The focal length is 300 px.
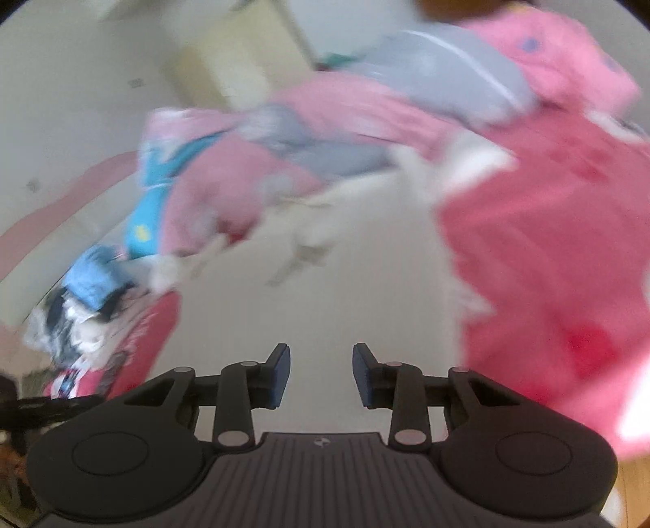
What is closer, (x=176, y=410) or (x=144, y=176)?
(x=176, y=410)

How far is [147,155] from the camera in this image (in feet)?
3.005

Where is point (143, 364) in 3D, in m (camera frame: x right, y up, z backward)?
(-0.325, -0.156, -0.465)

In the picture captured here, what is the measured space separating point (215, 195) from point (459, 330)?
1.950ft

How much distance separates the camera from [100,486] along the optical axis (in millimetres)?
34

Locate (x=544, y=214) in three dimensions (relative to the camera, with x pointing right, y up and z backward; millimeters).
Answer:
(266, 77, -290)

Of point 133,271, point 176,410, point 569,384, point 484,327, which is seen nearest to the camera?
point 176,410

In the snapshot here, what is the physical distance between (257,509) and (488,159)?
0.496 m

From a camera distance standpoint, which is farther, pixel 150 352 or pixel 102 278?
pixel 102 278

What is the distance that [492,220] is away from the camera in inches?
12.92

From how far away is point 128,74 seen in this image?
1.505 metres

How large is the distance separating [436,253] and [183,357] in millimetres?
377

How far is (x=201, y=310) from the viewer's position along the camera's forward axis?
0.490m

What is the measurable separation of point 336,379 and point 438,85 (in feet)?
1.780

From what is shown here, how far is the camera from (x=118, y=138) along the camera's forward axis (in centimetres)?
141.1

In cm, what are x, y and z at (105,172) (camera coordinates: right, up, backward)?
(-118.9, 58.3, -127.7)

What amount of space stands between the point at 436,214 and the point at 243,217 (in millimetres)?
418

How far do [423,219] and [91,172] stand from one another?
5.456 ft

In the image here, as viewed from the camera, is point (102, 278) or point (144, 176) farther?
point (144, 176)

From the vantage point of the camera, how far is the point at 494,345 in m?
0.212

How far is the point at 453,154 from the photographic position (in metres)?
0.437

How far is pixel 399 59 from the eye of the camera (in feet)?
1.548

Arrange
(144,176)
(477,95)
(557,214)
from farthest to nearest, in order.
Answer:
(144,176) > (477,95) > (557,214)
